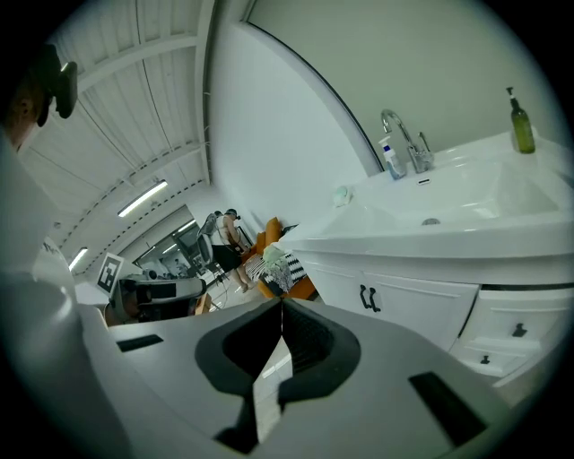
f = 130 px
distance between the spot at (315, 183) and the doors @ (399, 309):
0.86m
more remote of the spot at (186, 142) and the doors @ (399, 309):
the spot at (186, 142)
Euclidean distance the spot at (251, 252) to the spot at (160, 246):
3.04m
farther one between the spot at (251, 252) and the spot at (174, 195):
the spot at (174, 195)
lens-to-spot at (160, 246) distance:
3.08m
